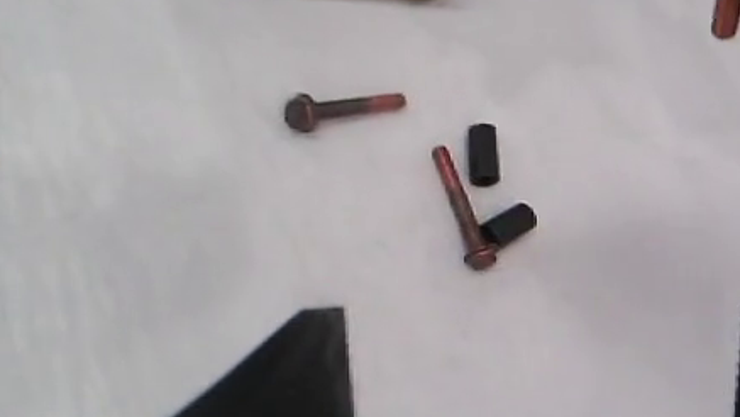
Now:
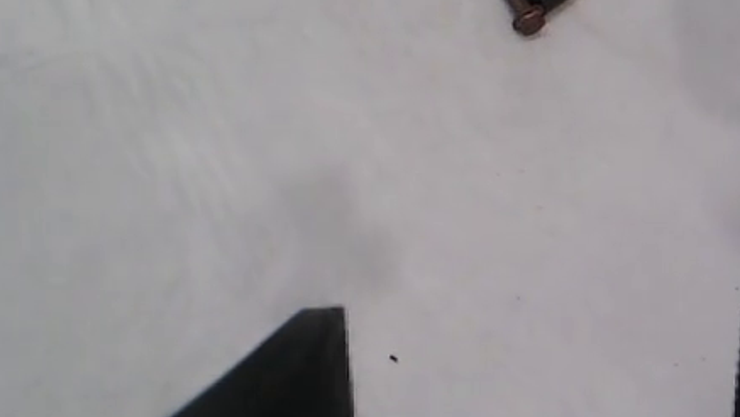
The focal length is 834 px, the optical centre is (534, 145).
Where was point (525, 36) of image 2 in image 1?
[477, 271]
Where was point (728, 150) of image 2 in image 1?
[658, 411]
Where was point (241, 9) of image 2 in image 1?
[187, 213]
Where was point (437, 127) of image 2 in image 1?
[374, 367]
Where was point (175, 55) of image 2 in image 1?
[104, 260]
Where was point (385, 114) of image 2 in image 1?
hidden
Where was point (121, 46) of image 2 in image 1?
[44, 245]
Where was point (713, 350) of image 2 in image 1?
out of view
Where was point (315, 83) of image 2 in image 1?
[253, 306]
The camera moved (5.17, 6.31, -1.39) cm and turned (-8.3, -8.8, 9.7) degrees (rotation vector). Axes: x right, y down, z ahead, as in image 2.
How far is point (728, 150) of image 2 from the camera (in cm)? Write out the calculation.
Match in image 1: (658, 411)
Lens distortion: small
Corrected for the turn = (658, 411) rotated by (8.3, 8.8, -9.7) degrees = (820, 256)
Parallax in y = 256 - 150 = 106 px
Pixels from centre = 256 - 145 = 111 px
Depth = (focal length * move down - pixels from centre * move ahead) / parallax = (834 * 6.31 - 111 * (-1.39)) / 106 = (5262.54 - (-154.29)) / 106 = 5416.83 / 106 = 51.1 cm
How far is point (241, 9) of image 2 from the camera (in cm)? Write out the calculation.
Match in image 1: (187, 213)
Lens distortion: small
Corrected for the turn = (187, 213) rotated by (8.3, 8.8, -9.7) degrees = (336, 136)
Parallax in y = 136 - 9 = 127 px
Pixels from centre = 136 - 145 = -9 px
Depth = (focal length * move down - pixels from centre * move ahead) / parallax = (834 * 6.31 - (-9) * (-1.39)) / 127 = (5262.54 - 12.51) / 127 = 5250.03 / 127 = 41.3 cm
